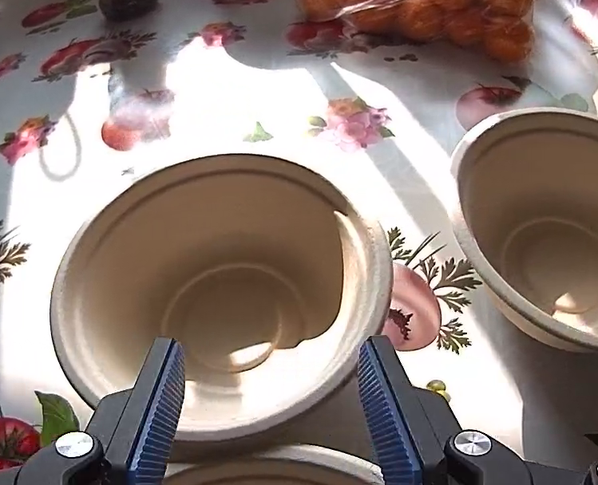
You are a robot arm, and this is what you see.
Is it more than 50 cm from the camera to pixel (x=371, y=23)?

no

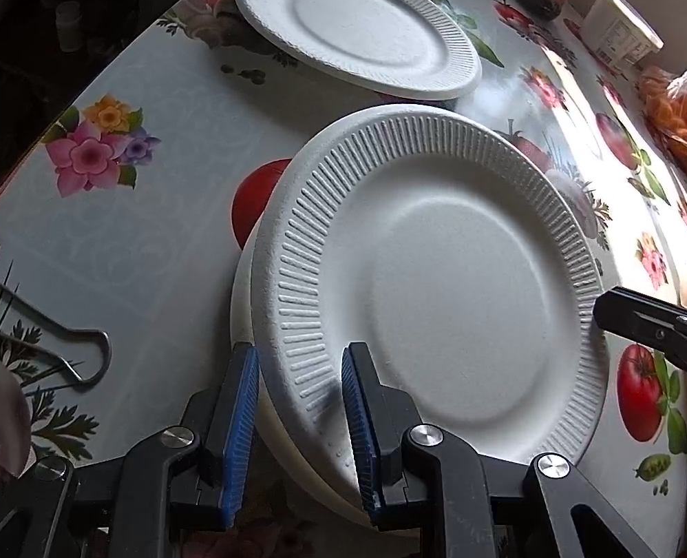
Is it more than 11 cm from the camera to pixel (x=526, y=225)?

yes

